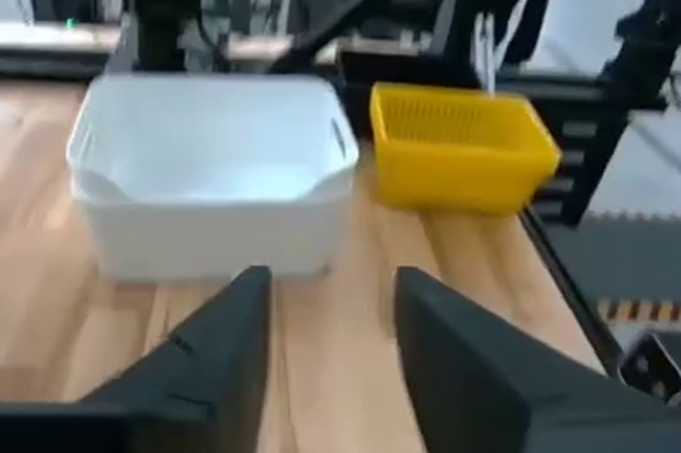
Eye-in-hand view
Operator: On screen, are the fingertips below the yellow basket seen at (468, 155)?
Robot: yes
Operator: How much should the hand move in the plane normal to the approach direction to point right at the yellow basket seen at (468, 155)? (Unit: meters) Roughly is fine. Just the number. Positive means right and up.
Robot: 0.14, -0.07
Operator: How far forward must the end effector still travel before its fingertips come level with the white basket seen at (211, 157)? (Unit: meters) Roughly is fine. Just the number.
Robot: 0.39
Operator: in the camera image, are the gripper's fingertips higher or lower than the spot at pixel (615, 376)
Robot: higher
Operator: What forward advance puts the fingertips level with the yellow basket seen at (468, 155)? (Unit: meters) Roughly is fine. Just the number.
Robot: 0.36
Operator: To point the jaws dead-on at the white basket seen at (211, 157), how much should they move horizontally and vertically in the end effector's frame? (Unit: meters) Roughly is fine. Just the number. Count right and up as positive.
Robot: -0.08, -0.08
